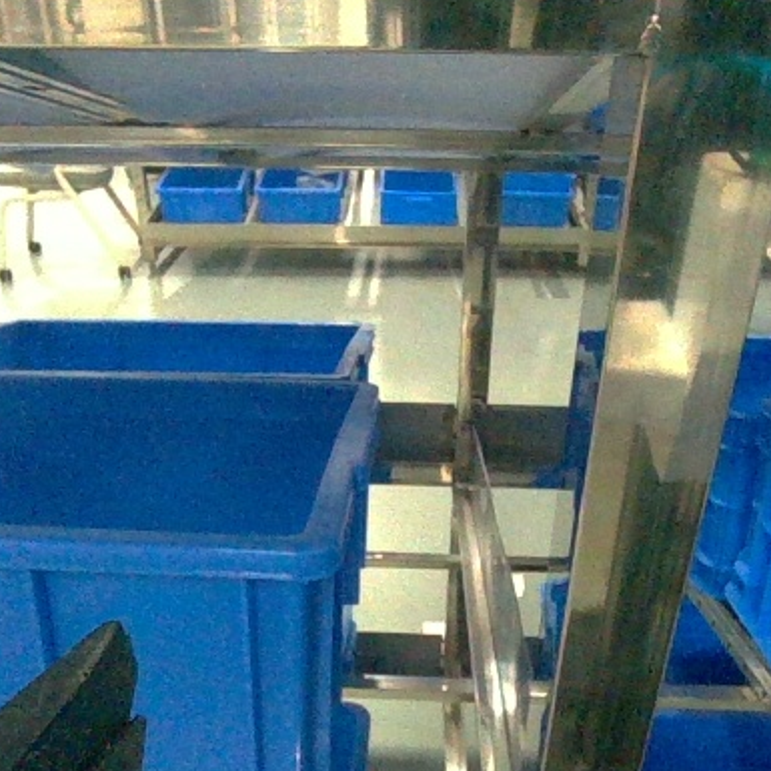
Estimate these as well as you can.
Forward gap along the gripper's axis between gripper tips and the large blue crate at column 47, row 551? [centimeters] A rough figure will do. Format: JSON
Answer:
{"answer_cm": 21}
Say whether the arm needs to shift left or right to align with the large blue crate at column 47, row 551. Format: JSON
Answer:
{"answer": "left"}
